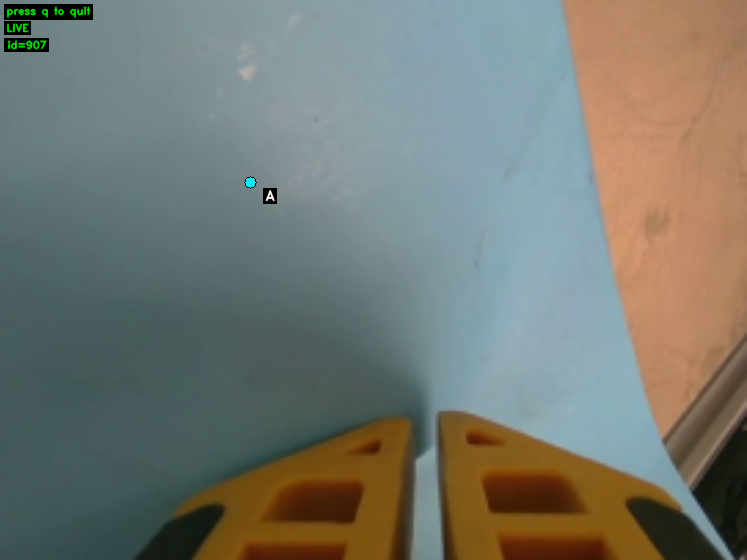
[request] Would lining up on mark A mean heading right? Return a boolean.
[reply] false
